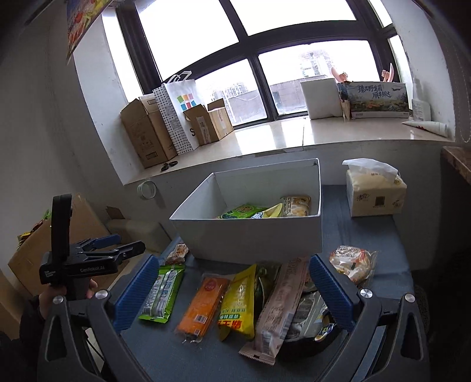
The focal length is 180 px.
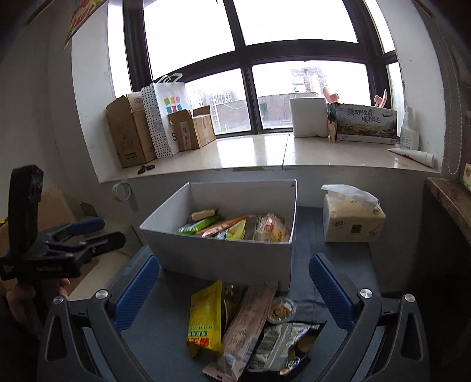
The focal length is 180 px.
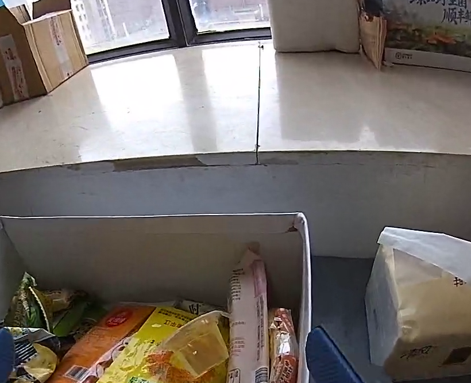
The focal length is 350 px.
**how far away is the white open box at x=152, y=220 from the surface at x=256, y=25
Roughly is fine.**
27 inches

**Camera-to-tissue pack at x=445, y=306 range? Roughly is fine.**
8 inches

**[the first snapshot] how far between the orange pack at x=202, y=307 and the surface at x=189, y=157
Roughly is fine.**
25 inches

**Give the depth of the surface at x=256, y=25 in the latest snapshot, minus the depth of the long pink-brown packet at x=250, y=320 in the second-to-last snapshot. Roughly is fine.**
23 inches

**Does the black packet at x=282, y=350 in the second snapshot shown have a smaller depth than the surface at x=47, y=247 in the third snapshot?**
Yes

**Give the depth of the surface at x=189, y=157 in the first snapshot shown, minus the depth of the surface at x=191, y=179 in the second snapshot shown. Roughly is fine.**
8 inches

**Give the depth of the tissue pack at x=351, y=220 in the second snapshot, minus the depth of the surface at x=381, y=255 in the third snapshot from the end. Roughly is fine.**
3 inches

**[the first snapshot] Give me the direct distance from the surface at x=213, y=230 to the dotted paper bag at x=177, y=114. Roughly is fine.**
29 inches

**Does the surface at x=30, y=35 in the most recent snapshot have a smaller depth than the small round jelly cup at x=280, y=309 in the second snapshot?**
No

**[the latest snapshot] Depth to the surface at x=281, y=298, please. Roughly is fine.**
11 inches

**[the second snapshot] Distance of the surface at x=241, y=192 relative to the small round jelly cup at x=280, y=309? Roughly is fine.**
11 inches

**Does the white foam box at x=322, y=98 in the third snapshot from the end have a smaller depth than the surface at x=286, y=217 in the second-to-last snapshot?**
No

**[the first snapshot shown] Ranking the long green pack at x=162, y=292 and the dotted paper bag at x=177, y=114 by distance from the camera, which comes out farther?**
The dotted paper bag

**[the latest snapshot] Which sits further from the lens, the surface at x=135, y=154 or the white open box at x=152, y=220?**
The surface at x=135, y=154

